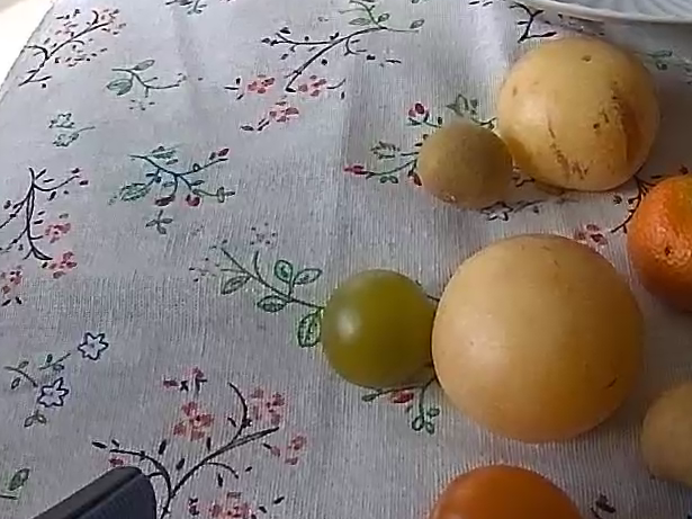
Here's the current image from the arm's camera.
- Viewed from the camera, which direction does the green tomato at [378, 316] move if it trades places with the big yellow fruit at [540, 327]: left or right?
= right
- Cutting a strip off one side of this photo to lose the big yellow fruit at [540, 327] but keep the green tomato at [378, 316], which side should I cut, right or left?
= right
